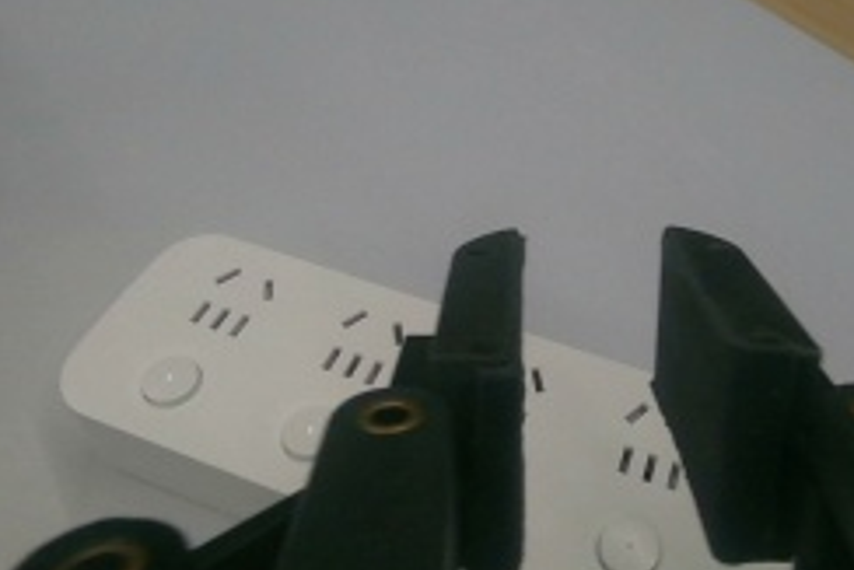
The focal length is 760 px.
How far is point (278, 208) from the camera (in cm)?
28.9
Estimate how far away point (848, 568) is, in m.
0.065
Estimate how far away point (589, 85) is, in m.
0.350
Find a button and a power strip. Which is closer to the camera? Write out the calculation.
Button: at (628, 536), depth: about 18.0 cm
Power strip: at (246, 337), depth: about 21.3 cm
Depths: 18.0 < 21.3
Closer to the camera: button
